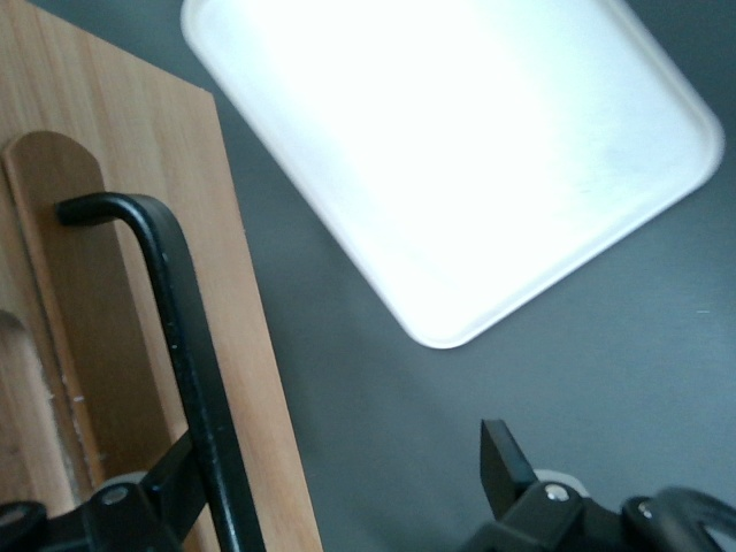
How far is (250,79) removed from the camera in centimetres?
39.2

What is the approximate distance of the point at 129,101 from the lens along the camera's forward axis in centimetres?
18.6

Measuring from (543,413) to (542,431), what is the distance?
0.02m

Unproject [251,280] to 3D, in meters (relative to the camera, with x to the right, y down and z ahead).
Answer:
(-0.067, 0.002, 0.243)

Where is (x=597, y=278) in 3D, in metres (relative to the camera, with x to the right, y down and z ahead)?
(0.180, 0.002, 0.354)

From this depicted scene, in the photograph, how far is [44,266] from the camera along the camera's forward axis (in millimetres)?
125

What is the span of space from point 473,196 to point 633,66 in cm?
14.7

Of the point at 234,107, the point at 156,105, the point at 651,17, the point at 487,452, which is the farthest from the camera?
the point at 234,107

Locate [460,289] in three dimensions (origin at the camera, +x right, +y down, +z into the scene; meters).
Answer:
(0.075, 0.011, 0.379)

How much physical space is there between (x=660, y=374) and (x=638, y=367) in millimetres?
17

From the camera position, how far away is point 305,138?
38.9cm

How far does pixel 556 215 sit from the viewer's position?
353mm

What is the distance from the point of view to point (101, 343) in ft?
0.45

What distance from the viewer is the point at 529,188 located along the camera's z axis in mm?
354

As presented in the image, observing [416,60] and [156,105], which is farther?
[416,60]

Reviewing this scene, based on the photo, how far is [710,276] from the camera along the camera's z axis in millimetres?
334

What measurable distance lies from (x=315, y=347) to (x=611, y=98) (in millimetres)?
322

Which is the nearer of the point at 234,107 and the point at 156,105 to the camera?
the point at 156,105

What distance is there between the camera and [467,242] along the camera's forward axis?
37.2cm

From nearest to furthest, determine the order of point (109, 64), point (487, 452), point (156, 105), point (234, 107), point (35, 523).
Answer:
point (35, 523)
point (487, 452)
point (109, 64)
point (156, 105)
point (234, 107)

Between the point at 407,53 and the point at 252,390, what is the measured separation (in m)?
0.29

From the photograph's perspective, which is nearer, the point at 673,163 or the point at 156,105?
the point at 156,105

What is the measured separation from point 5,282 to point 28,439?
0.05m
